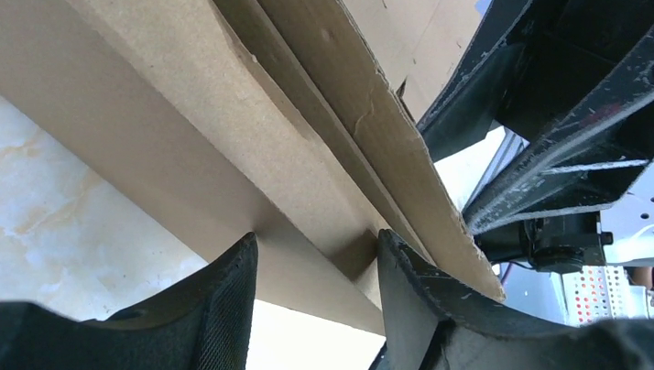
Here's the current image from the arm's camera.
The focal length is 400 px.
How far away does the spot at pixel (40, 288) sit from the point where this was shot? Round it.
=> The camera is 7 inches from the spot at pixel (40, 288).
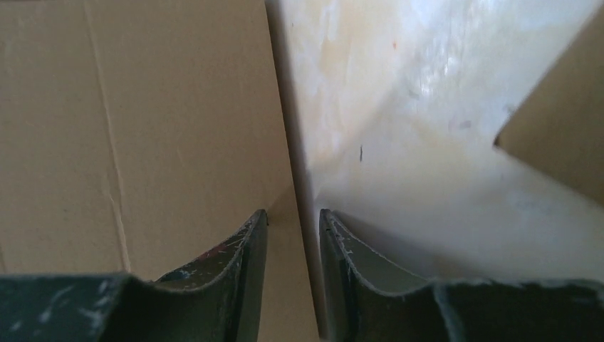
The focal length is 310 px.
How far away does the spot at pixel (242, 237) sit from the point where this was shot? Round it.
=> The camera is 4 inches from the spot at pixel (242, 237).
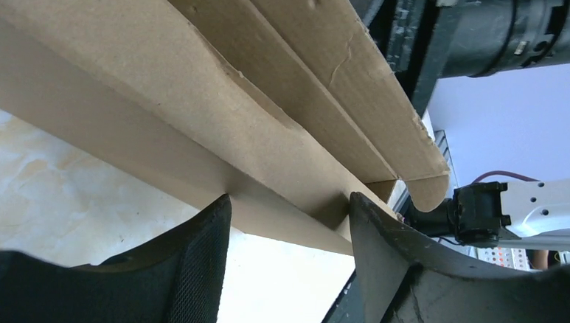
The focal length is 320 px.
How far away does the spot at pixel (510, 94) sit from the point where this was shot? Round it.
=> The camera is 25 inches from the spot at pixel (510, 94).
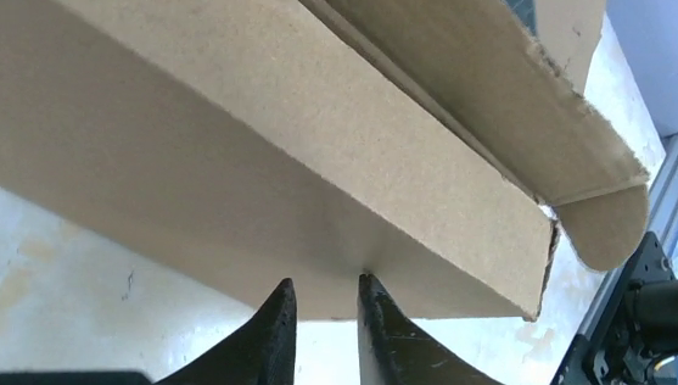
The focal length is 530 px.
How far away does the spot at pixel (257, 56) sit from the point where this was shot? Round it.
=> The camera is 4 inches from the spot at pixel (257, 56).
